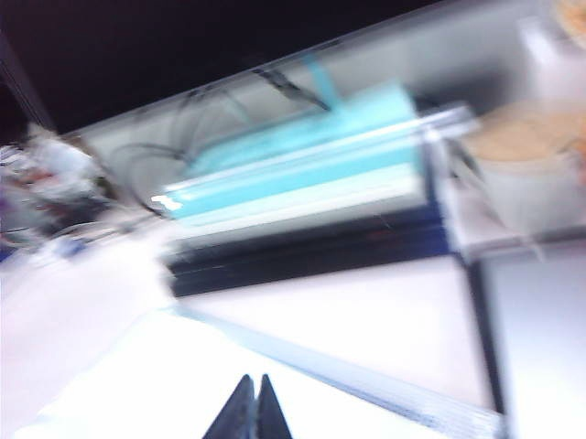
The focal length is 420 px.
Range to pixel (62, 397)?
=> 361 millimeters
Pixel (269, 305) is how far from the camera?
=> 379 millimeters
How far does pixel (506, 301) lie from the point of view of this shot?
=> 268 millimeters
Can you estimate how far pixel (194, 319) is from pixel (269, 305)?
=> 77 millimeters
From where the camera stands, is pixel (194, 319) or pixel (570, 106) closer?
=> Pixel (570, 106)
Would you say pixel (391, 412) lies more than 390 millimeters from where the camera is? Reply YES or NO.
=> NO
